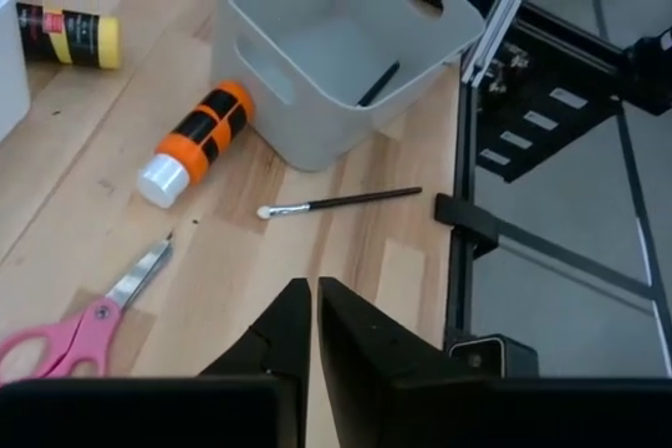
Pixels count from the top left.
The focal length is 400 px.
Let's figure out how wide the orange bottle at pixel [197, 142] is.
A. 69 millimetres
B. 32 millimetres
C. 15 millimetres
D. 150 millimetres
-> B
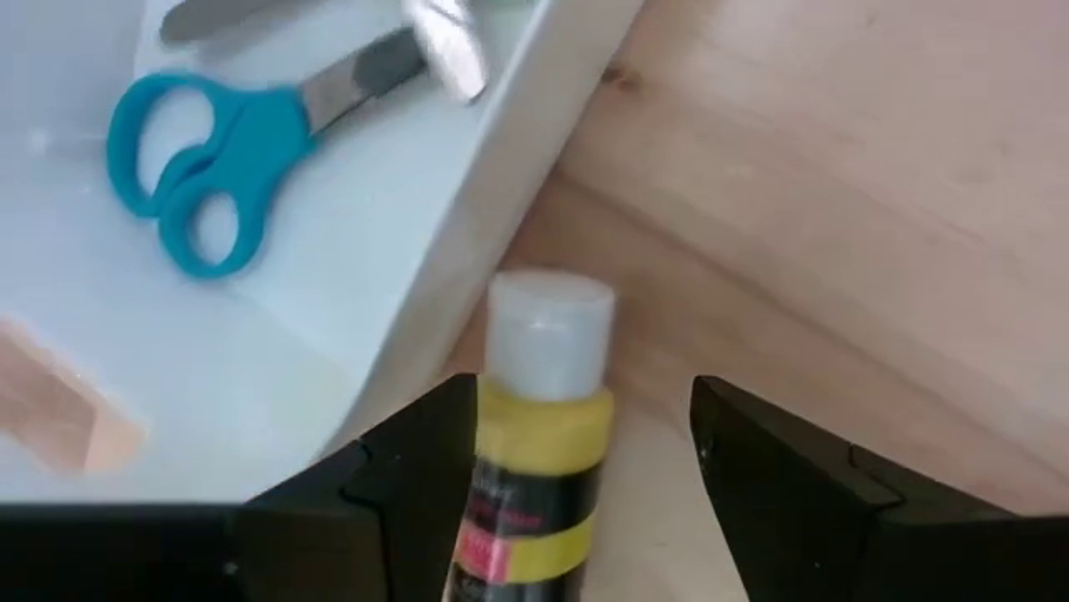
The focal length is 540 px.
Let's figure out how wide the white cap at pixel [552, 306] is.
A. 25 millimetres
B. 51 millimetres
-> A
